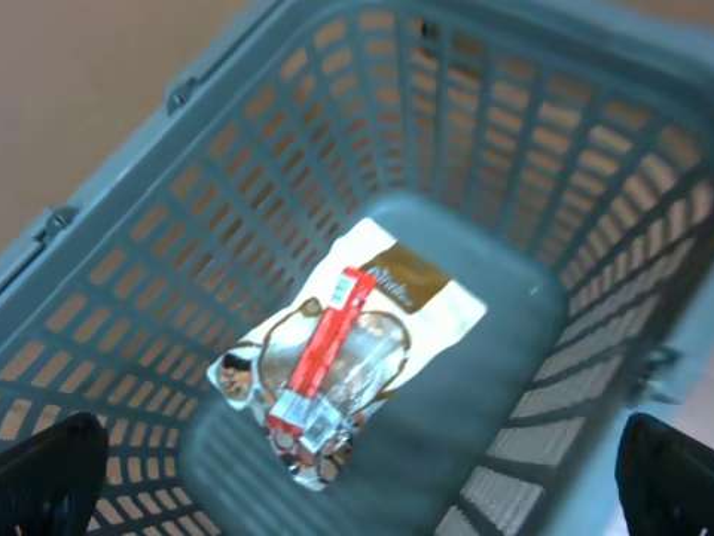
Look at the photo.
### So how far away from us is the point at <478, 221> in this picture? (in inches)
roughly 19 inches

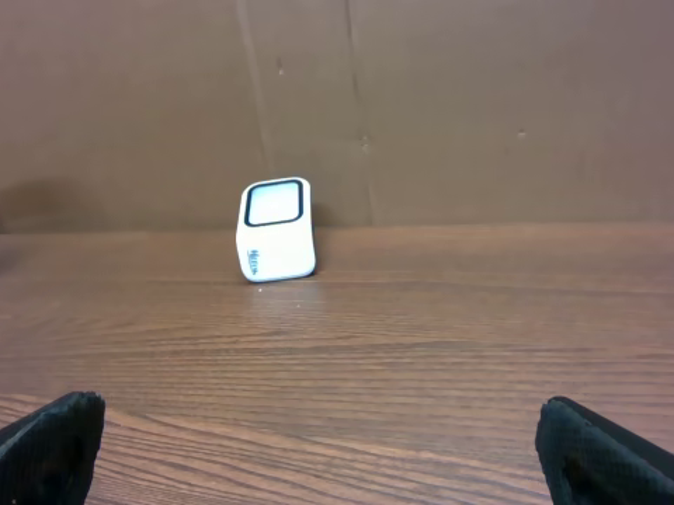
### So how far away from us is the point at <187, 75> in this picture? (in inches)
roughly 25 inches

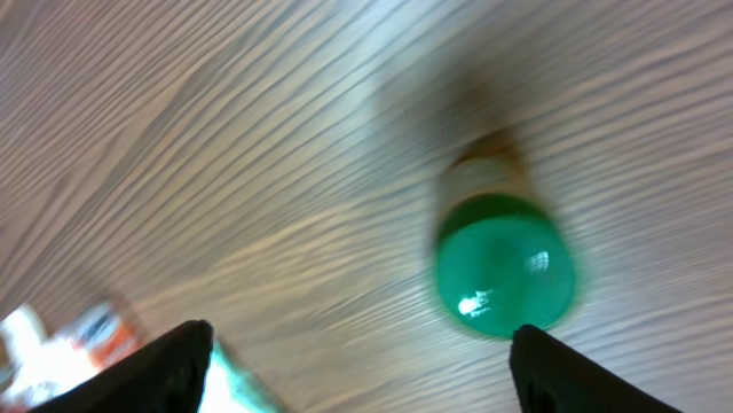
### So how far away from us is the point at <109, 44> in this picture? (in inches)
roughly 9 inches

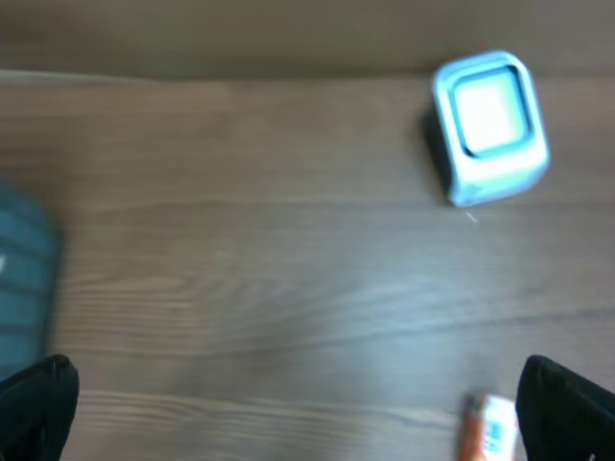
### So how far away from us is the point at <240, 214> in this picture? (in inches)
roughly 19 inches

